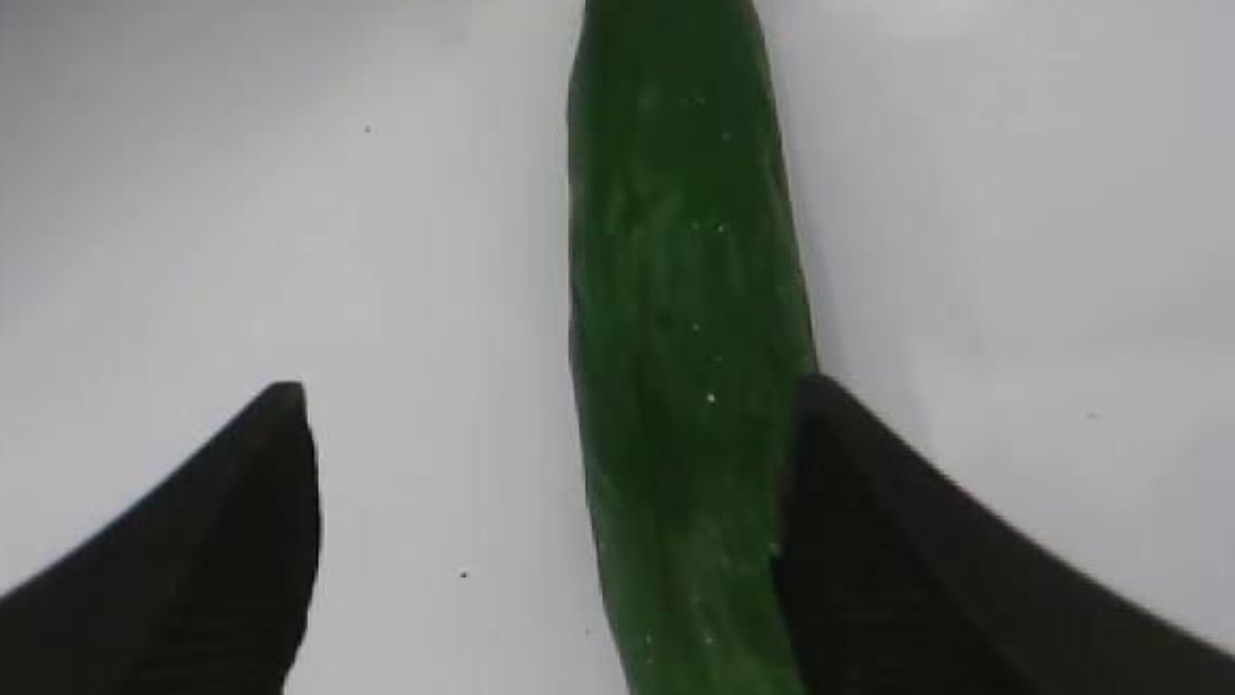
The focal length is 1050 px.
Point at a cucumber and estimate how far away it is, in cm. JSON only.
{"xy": [691, 332], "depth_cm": 16.1}
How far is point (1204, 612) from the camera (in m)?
0.209
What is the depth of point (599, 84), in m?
0.175
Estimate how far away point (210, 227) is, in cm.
20.1
